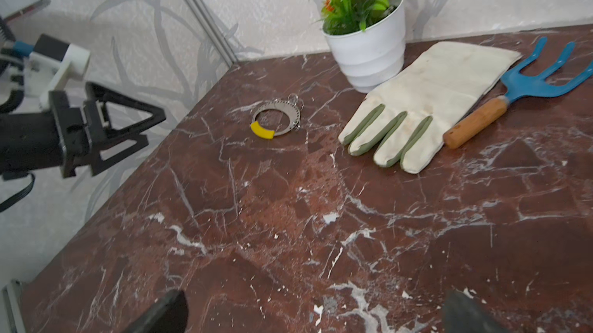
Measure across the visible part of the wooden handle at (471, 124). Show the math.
Physical span: about 9.0 cm
Endpoints: (446, 143), (506, 99)
Apparent span = sqrt((506 - 446)^2 + (143 - 99)^2) = 74 px
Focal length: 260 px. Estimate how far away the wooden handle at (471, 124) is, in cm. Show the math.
Distance from the camera = focal length * physical span / apparent span = 260 * 9.0 / 74 = 31.6 cm
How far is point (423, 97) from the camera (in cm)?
37.9
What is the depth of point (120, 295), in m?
0.40
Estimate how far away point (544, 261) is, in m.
0.23
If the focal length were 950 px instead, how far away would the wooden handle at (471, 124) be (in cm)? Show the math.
Distance from the camera = focal length * physical span / apparent span = 950 * 9.0 / 74 = 115.5 cm
